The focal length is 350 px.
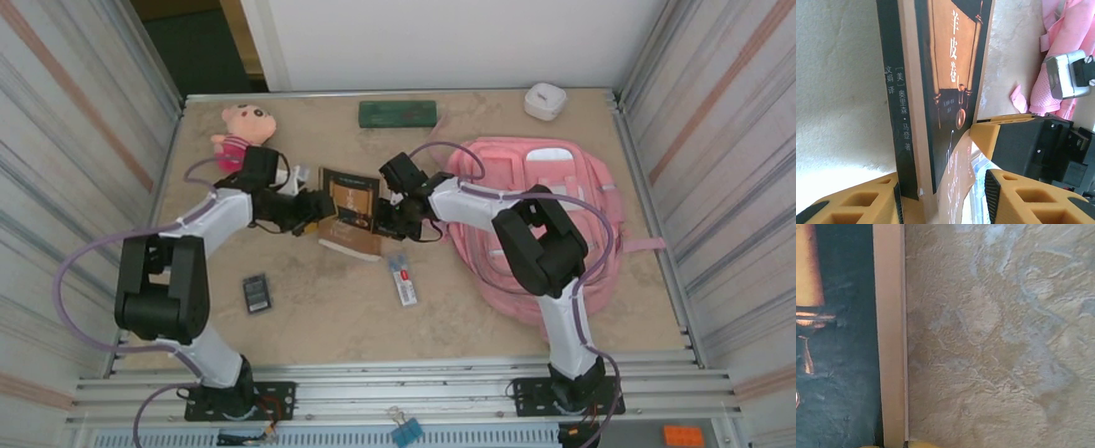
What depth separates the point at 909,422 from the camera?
100 mm

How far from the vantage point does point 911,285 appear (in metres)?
0.087

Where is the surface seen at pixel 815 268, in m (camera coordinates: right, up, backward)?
(-0.029, 0.015, -0.074)

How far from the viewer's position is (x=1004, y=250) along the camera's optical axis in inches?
2.98

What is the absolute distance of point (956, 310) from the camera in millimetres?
84

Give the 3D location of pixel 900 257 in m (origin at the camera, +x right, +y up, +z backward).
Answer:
(-0.010, 0.017, -0.075)

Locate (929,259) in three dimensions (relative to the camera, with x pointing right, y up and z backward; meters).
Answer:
(-0.004, 0.018, -0.083)

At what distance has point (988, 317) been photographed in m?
0.081

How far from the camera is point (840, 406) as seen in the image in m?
0.084

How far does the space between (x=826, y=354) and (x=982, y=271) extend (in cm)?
4.1

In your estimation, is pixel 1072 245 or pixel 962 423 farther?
pixel 962 423

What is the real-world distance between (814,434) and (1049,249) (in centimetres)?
7.1

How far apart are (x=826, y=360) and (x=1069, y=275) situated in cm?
5.6

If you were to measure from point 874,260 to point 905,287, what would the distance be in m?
0.013

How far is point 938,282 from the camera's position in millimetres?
83

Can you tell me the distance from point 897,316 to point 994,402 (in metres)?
0.032

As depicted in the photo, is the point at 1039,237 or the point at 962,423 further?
the point at 962,423

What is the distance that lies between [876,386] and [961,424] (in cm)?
2.6

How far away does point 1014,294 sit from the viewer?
0.255 feet

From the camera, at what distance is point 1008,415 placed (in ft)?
0.285
